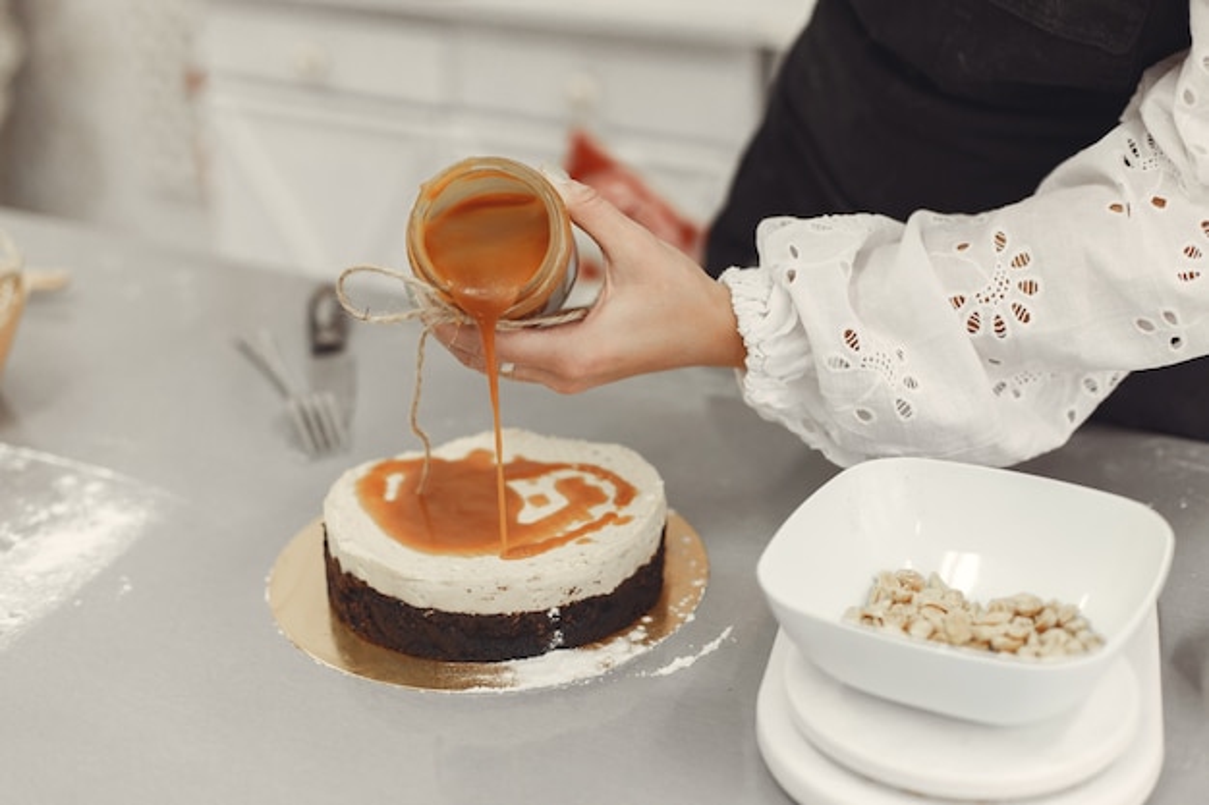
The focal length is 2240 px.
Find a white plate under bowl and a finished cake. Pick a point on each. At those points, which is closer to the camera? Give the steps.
White plate under bowl: at (982, 746), depth ≈ 94.4 cm
Finished cake: at (489, 560), depth ≈ 108.0 cm
Depths: 94.4 < 108.0
Closer: white plate under bowl
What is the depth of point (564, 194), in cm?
108.1
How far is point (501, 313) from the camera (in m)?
1.07
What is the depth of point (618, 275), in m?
1.10
